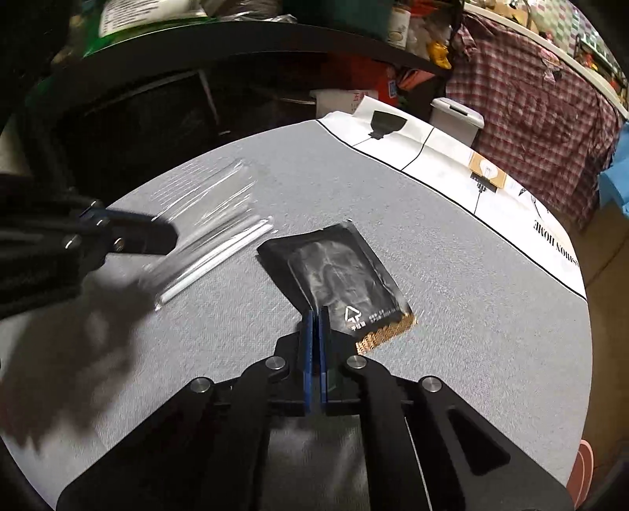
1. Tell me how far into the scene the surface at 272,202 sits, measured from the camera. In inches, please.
I'd say 7.3 in.
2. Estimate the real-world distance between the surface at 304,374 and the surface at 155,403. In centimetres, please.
I get 8.6 cm.
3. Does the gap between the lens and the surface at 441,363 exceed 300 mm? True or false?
False.
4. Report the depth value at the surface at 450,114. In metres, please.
Depth: 0.588 m.
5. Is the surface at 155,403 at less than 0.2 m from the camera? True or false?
True.
